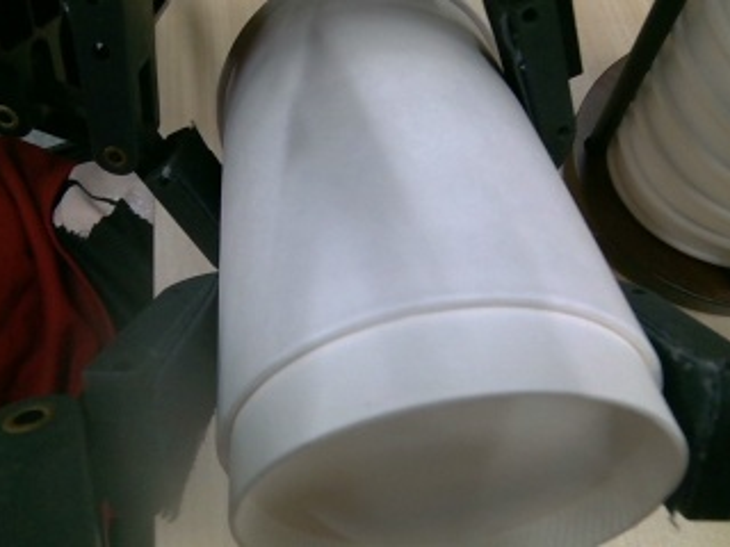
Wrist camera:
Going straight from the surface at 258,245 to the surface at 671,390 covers 0.059 m.
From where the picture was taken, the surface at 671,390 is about 0.068 m away.
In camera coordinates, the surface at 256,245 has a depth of 0.067 m.
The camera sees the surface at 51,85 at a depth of 0.098 m.
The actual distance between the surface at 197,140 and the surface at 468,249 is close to 0.083 m.
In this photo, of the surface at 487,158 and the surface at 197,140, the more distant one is the surface at 197,140.
